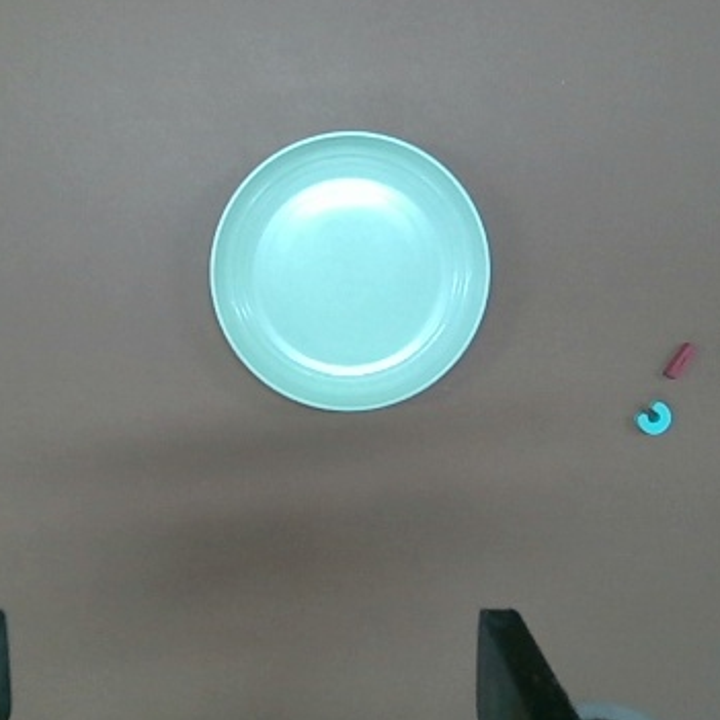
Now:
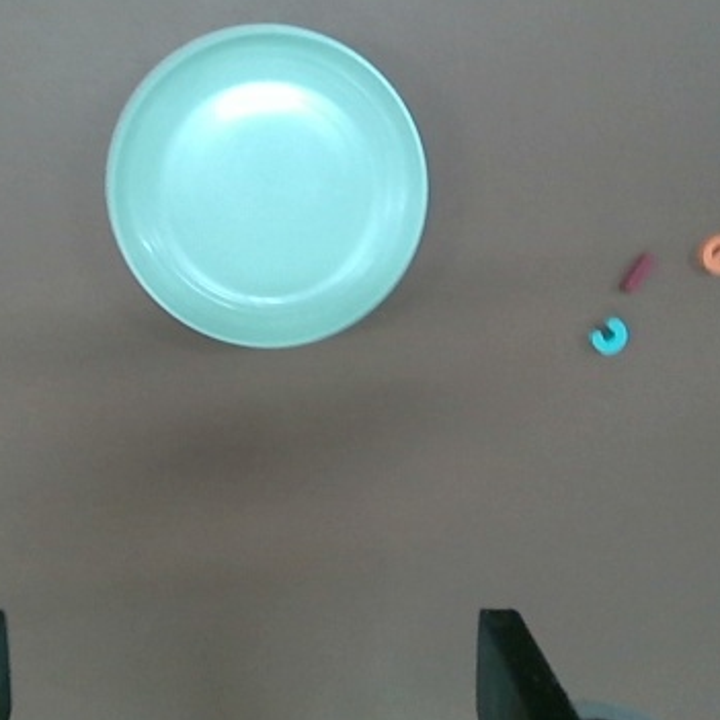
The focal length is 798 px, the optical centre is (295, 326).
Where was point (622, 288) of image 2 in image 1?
[666, 374]
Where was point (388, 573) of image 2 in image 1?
[442, 635]
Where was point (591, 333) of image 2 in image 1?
[637, 415]
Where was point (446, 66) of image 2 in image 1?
[508, 172]
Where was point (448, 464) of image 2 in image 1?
[501, 532]
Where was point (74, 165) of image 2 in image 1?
[181, 243]
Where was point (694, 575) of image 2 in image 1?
out of view
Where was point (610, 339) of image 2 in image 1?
[655, 421]
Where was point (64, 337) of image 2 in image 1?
[159, 394]
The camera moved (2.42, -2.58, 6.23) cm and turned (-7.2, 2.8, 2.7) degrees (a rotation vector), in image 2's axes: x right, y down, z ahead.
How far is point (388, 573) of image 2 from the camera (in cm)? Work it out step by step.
Match in image 1: (442, 635)
Lens distortion: small
With the camera's turn undone = (442, 635) rotated by (7.2, -2.8, -2.7) degrees = (409, 517)
Shift in y = 517 - 573 = -56 px
Pixels from centre = 517 - 326 = 191 px
Depth = (focal length * move down - pixels from centre * move ahead) / shift = (798 * (-2.58) - 191 * 6.23) / (-56) = (-2058.84 - 1189.93) / (-56) = -3248.77 / (-56) = 58.0 cm
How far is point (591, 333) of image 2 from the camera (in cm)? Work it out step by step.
Match in image 1: (637, 415)
Lens distortion: small
With the camera's turn undone = (637, 415) rotated by (7.2, -2.8, -2.7) degrees = (592, 299)
Shift in y = 299 - 333 = -34 px
Pixels from centre = 299 - 326 = -27 px
Depth = (focal length * move down - pixels from centre * move ahead) / shift = (798 * (-2.58) - (-27) * 6.23) / (-34) = (-2058.84 - (-168.21)) / (-34) = -1890.63 / (-34) = 55.6 cm
